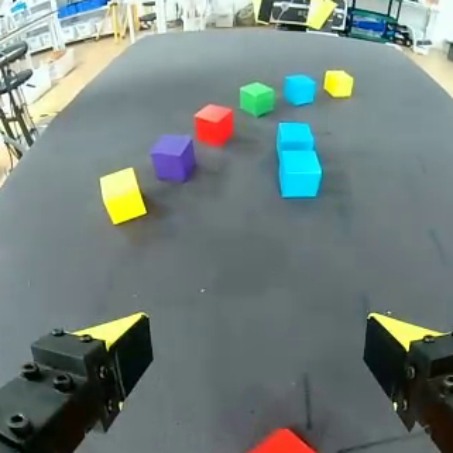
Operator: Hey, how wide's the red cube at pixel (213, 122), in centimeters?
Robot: 4.0 cm
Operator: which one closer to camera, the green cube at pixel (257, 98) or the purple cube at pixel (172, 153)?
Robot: the purple cube
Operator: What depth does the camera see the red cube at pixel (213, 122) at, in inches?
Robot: 11.1 in
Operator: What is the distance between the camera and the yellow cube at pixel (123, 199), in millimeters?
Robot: 213 mm
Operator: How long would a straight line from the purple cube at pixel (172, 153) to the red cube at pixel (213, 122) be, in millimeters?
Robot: 61 mm
